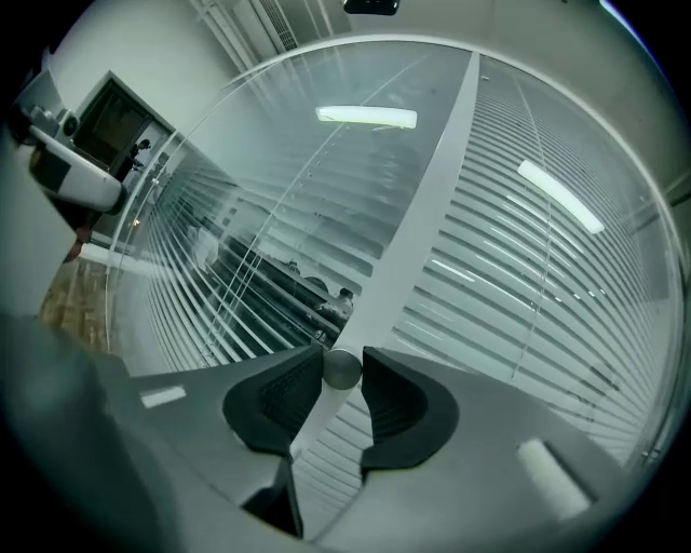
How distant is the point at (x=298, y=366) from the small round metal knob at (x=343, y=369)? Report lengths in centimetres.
Roughly 4.0 cm.
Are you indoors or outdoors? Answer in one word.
Indoors
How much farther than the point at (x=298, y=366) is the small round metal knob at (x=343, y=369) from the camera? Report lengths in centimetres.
Close to 2.6 cm.
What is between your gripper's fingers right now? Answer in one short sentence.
A small round grey knob is between the fingers.
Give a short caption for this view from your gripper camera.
Gripper at a round knob by window blinds
